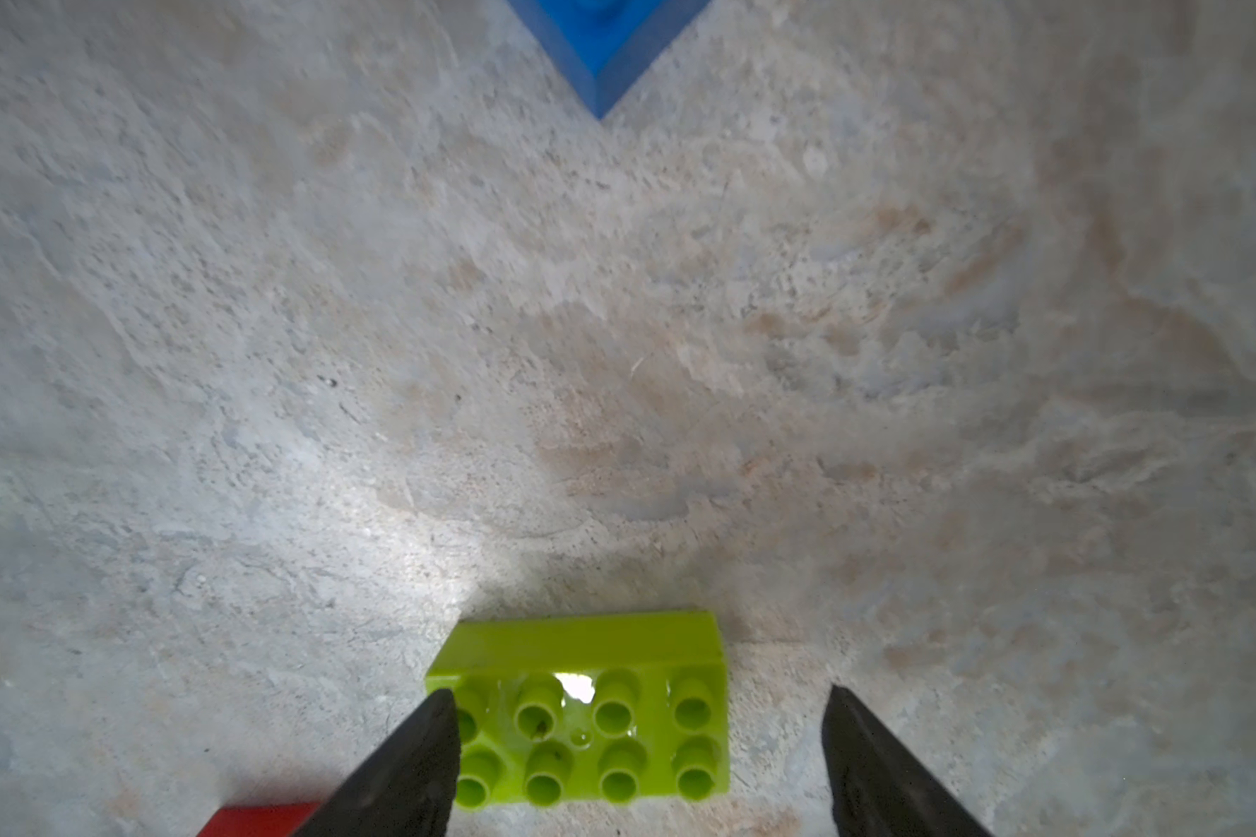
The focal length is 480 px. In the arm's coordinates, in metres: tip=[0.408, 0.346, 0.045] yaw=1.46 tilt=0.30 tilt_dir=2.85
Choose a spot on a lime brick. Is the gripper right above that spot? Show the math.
Lime brick: at (586, 722)
Where the gripper would land: (635, 684)
Error right in the picture ≈ -0.010 m
Error up in the picture ≈ -0.008 m
Picture right, in the arm's axes = (cos(yaw), sin(yaw)) = (cos(1.46), sin(1.46)) = (0.111, 0.994)
Picture up, in the arm's axes = (-sin(yaw), cos(yaw)) = (-0.994, 0.111)
Move = error right × picture right + error up × picture up = -0.010 × (0.111, 0.994) + (-0.008) × (-0.994, 0.111) = (0.007, -0.011) m
Goal = tip + move = (0.408, 0.346) + (0.007, -0.011) = (0.415, 0.335) m
Distance to move = √(0.007² + (-0.011)²) = 0.013 m
Lined up (within 0.02 m)? 0.013 < 0.02, so yes
